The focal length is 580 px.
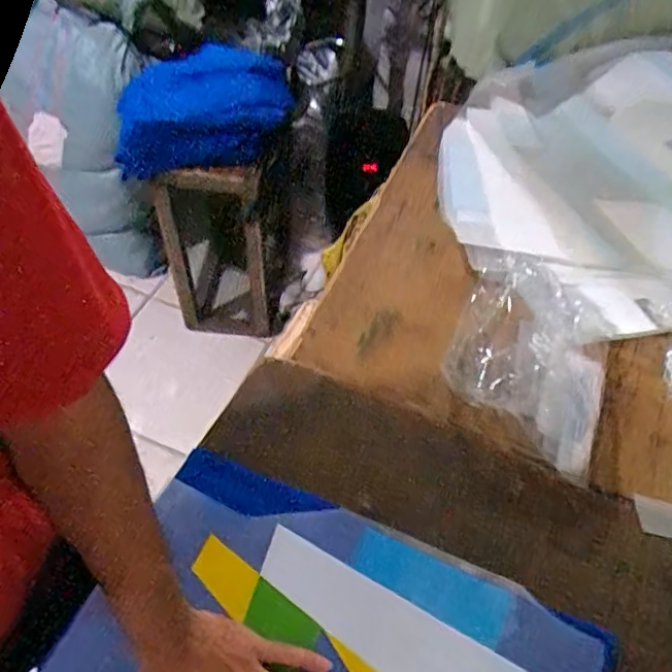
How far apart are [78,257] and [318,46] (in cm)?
177.0

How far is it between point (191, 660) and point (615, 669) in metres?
0.389

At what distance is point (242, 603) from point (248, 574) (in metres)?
0.026

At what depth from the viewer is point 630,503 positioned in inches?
25.20

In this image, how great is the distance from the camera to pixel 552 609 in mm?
572

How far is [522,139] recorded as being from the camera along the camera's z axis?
96.7cm

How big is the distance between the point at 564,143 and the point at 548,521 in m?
0.782

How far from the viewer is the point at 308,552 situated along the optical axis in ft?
1.899

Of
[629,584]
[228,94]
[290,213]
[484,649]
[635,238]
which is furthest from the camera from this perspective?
[290,213]

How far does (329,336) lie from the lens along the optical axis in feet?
2.462

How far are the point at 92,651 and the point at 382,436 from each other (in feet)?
1.153

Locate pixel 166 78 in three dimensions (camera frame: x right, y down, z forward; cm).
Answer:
(-39.3, -59.6, 135.5)

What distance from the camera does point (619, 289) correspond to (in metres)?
0.803

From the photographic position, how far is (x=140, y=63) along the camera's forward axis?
1371mm

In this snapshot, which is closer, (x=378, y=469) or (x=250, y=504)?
(x=250, y=504)

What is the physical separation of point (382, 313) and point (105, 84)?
1019 millimetres

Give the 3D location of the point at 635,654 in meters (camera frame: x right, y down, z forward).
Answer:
(0.286, 0.304, 0.558)

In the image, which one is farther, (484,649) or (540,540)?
(540,540)

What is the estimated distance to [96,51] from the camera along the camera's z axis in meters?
1.374

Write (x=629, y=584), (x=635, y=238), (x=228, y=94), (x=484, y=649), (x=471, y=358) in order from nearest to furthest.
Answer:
(x=484, y=649) < (x=629, y=584) < (x=471, y=358) < (x=635, y=238) < (x=228, y=94)

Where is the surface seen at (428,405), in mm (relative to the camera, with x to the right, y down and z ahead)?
(108, 82, 686)

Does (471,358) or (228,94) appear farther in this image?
(228,94)

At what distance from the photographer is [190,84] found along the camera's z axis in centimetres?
133.1
